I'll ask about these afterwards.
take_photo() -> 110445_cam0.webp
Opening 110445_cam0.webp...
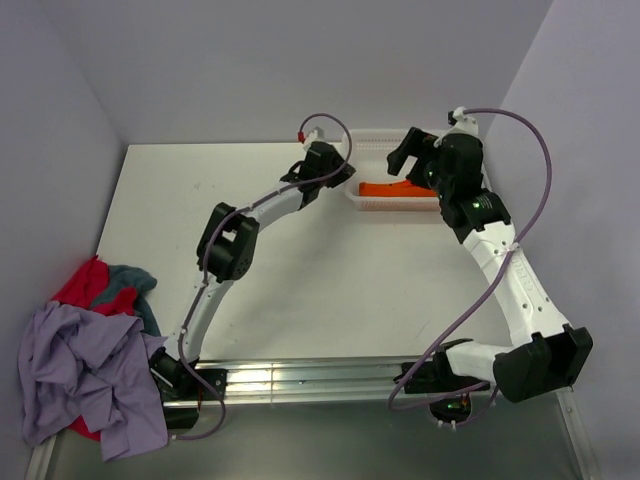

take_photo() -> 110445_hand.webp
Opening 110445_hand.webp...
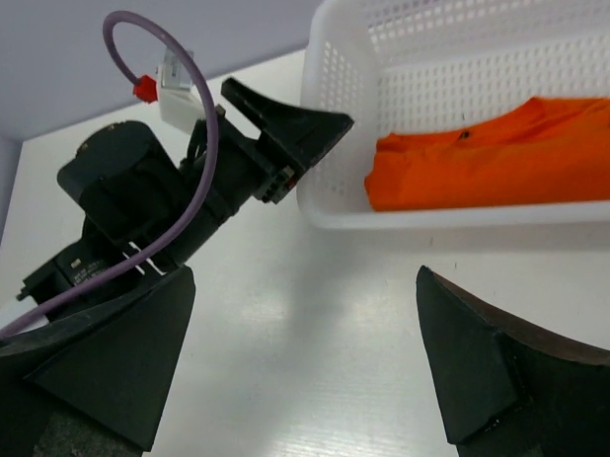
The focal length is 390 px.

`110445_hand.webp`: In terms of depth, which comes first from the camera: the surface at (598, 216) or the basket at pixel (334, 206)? surface at (598, 216)
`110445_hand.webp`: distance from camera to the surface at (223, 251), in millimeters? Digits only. 523
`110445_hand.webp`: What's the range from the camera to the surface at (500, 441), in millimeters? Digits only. 79
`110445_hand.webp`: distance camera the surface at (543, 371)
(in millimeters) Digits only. 64
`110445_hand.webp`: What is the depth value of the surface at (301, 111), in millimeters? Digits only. 332
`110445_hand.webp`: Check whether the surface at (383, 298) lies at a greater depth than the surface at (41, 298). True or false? true
